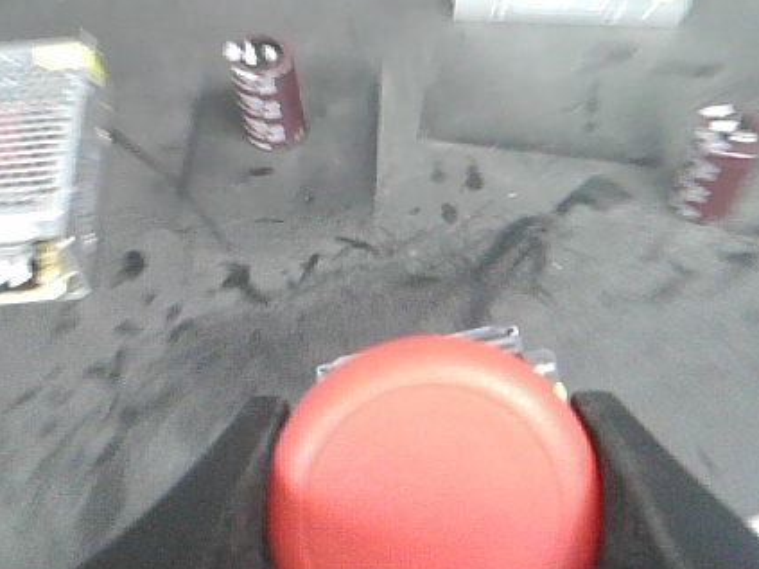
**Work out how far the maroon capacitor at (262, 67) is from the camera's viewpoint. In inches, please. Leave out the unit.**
16.2

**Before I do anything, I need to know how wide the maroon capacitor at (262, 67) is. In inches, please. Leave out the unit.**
1.1

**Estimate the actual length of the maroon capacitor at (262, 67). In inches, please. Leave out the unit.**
2.2

